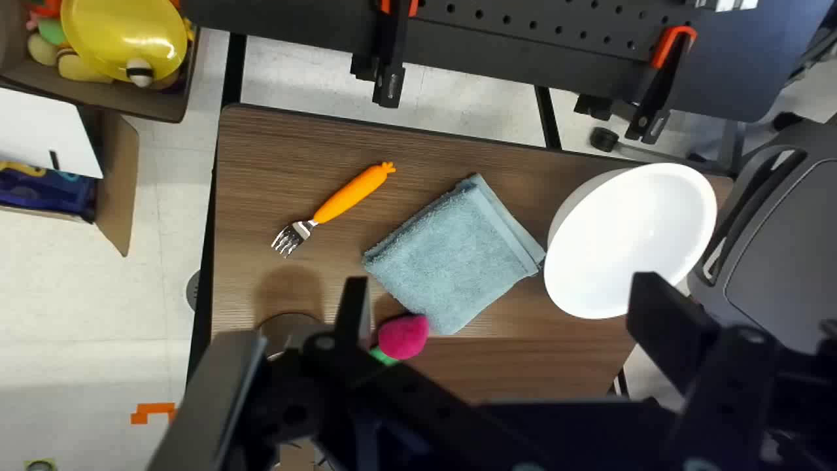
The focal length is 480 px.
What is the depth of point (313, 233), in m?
0.526
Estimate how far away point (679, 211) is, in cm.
54.4
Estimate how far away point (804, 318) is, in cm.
88.0
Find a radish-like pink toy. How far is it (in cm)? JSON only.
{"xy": [403, 337], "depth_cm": 59.7}
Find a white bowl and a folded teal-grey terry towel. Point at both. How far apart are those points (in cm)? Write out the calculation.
White bowl: at (628, 243), depth ≈ 61.1 cm
Folded teal-grey terry towel: at (455, 257), depth ≈ 56.7 cm
Offset across the image ≈ 22.4 cm
Depth offset = 61.1 - 56.7 = 4.4 cm
Total distance = √(offset across the image² + depth offset²) = √(22.4² + 4.4²) = 22.8 cm
